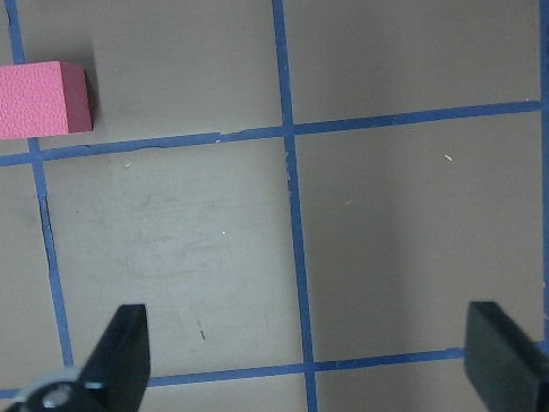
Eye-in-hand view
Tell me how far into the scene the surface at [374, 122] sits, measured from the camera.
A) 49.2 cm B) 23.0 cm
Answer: A) 49.2 cm
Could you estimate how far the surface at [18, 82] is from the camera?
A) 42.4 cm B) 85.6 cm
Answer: A) 42.4 cm
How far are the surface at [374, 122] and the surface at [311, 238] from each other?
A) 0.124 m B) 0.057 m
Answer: A) 0.124 m
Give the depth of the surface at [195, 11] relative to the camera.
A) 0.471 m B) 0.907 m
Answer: A) 0.471 m
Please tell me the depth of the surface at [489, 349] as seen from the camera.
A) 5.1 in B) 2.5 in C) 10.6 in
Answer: A) 5.1 in
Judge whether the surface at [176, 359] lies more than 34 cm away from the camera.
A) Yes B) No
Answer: A) Yes
